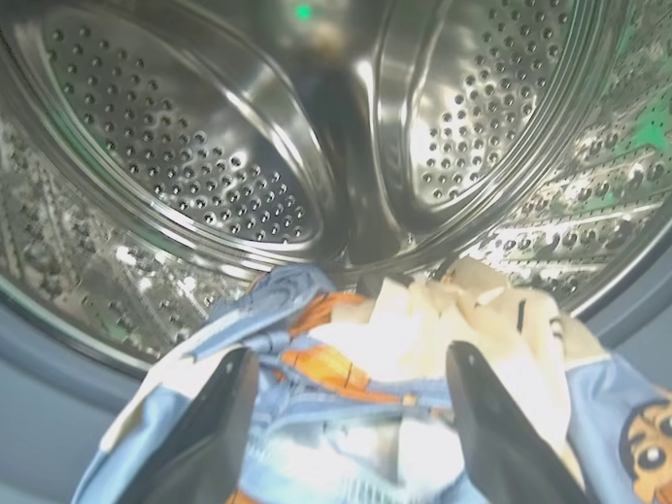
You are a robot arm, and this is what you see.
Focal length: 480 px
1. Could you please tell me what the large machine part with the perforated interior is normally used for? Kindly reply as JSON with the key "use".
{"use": "holding and tumbling laundry"}
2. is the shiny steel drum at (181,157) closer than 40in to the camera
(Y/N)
Y
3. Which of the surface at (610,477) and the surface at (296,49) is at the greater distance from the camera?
the surface at (296,49)
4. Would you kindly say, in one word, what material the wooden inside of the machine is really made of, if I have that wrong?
Metal
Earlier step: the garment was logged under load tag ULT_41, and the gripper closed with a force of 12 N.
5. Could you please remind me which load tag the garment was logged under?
ULT_41
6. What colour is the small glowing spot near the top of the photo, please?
Bright green
